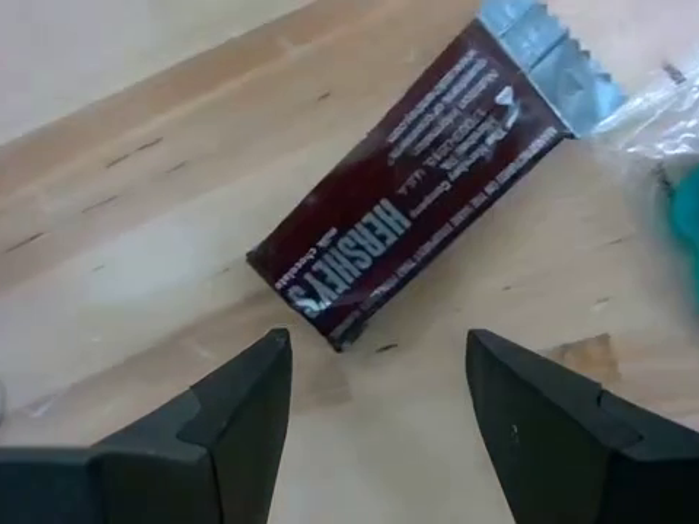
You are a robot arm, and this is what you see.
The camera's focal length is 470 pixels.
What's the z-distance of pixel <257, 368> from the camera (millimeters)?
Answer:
82
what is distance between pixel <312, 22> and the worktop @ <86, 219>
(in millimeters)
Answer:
73
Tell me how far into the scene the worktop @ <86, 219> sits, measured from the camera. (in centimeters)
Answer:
11.8
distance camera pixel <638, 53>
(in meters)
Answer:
0.095
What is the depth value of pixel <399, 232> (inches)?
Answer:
3.9
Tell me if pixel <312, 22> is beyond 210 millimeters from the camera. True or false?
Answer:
False
